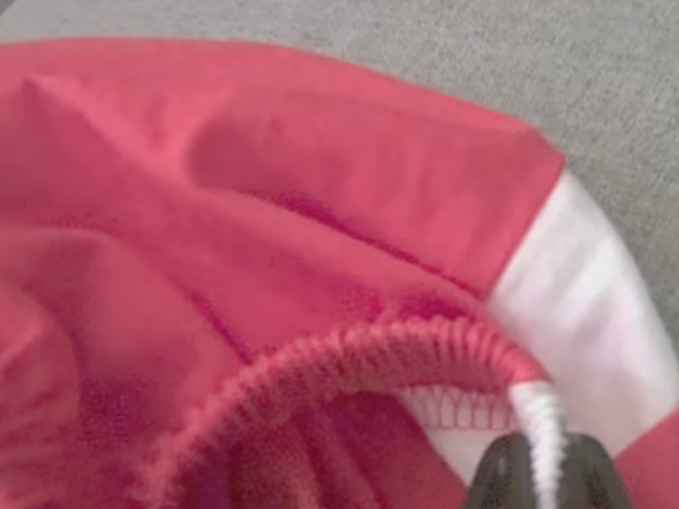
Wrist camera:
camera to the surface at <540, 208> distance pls Depth: 11.8 centimetres.
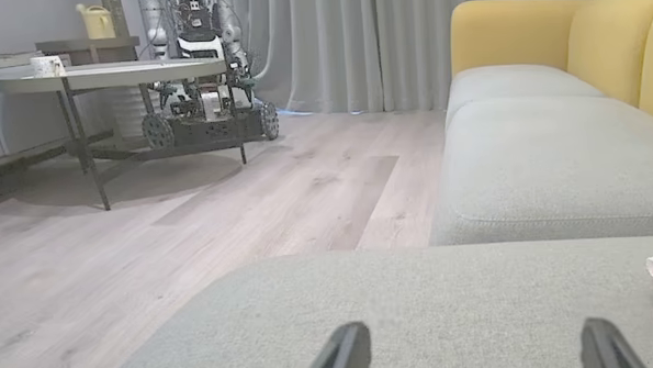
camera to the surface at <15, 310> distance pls Depth: 151.1 centimetres.
